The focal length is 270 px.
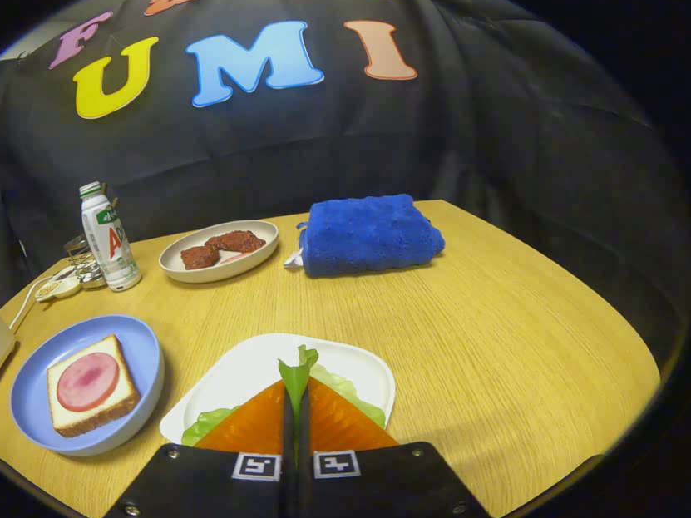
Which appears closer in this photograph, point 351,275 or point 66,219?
point 351,275

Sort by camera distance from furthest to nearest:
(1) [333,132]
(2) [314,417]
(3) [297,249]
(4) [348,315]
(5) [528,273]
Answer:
(1) [333,132] > (3) [297,249] > (5) [528,273] > (4) [348,315] > (2) [314,417]

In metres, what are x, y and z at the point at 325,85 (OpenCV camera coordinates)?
(-0.025, -0.534, 0.589)

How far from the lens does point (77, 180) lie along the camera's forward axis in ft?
1.606

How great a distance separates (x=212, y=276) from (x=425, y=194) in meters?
0.662

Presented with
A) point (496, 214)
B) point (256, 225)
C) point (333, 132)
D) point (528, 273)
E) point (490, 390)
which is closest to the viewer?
point (490, 390)

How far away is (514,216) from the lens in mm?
699

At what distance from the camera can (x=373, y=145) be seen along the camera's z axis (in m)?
0.686

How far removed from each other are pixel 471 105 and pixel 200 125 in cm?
78.1

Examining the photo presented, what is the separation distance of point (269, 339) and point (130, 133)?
770mm

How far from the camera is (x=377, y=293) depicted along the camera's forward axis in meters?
0.311

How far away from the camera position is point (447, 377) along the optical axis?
185 mm

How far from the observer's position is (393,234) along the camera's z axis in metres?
0.342

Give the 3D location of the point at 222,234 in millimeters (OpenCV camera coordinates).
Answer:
(-242, -58, 501)

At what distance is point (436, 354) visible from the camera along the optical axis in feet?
0.696

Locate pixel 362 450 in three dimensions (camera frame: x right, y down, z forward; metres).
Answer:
(0.010, 0.075, 0.072)

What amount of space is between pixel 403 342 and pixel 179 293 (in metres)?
0.306

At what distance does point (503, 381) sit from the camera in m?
0.169

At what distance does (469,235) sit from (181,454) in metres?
0.511

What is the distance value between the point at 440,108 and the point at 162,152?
79.8 cm

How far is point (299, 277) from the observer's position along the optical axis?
0.359 meters

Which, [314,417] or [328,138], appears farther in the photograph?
[328,138]

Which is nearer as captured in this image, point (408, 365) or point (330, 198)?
point (408, 365)
